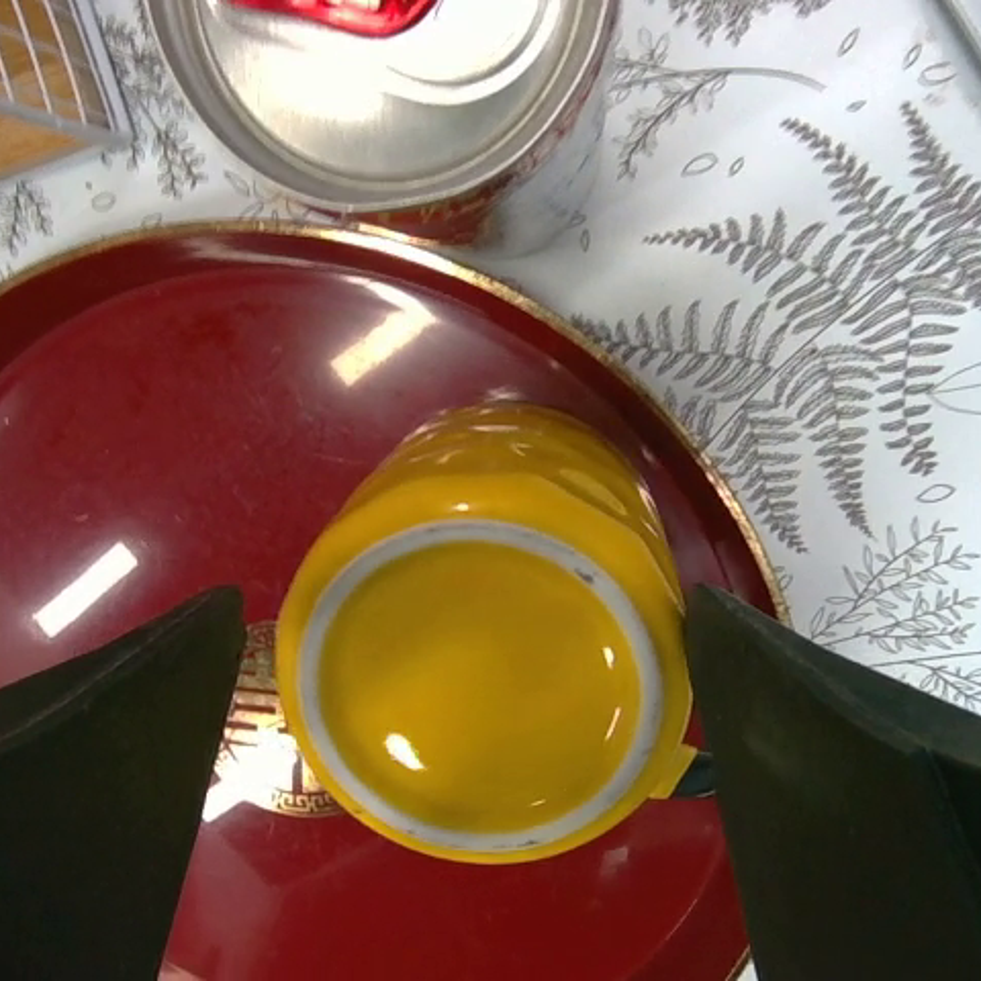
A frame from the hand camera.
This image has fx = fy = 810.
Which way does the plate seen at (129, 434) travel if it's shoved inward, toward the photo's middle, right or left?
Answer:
right
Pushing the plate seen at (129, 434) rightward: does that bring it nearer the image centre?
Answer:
yes
